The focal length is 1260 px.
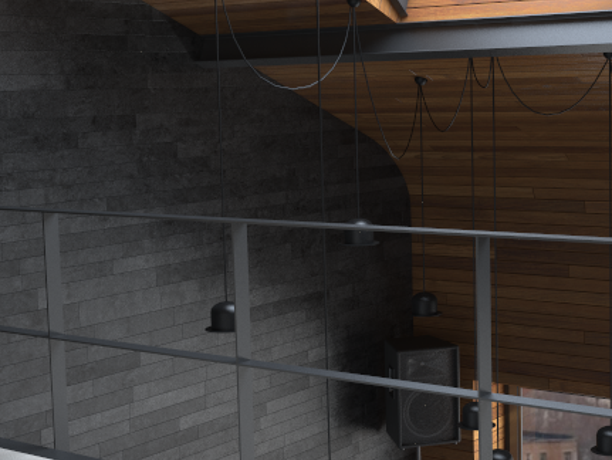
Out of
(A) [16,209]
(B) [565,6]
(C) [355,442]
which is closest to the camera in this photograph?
(A) [16,209]

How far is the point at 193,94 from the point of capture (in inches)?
289

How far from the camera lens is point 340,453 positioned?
863cm

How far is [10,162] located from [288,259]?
230 cm

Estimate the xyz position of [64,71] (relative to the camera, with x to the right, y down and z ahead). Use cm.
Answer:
(-125, -82, 656)

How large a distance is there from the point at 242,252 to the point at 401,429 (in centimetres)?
465

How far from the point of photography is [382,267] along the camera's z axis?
29.4 ft

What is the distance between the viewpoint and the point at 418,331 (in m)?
9.28

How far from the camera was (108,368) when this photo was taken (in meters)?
6.90

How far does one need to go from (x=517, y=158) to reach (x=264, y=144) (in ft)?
5.69

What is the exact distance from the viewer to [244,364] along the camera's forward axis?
13.8ft

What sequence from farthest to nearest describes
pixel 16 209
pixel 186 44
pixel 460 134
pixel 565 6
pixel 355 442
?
1. pixel 355 442
2. pixel 460 134
3. pixel 186 44
4. pixel 565 6
5. pixel 16 209

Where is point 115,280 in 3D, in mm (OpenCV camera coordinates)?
(-1035, 275, 6914)

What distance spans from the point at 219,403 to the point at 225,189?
129cm

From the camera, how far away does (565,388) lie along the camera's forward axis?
28.1 ft

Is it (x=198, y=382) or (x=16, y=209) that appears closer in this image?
(x=16, y=209)

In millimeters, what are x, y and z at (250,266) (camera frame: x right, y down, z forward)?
(-340, 224, 7801)

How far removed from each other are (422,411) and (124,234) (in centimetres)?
309

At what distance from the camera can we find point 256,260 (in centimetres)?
784

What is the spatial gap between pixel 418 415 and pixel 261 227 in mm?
1809

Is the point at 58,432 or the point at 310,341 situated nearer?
the point at 58,432

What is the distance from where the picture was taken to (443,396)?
341 inches

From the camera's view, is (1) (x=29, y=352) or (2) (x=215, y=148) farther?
(2) (x=215, y=148)
